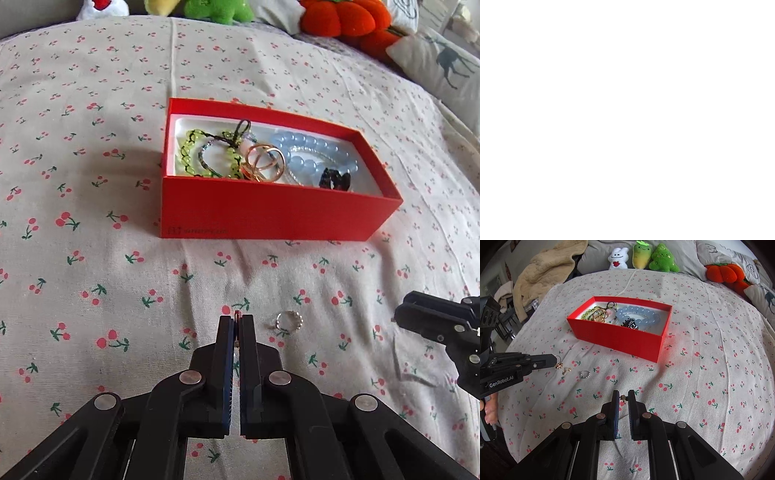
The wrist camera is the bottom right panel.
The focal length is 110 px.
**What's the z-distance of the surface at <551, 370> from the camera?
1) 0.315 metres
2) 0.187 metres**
2) 0.187 metres

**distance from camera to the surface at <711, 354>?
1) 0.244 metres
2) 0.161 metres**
2) 0.161 metres

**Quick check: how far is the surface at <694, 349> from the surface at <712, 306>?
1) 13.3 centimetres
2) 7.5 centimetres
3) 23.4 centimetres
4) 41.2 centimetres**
3) 23.4 centimetres

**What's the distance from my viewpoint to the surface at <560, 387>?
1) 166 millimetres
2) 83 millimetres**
1) 166 millimetres

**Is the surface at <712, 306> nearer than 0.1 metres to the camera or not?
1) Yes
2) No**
2) No

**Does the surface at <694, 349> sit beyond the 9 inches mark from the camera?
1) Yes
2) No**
2) No

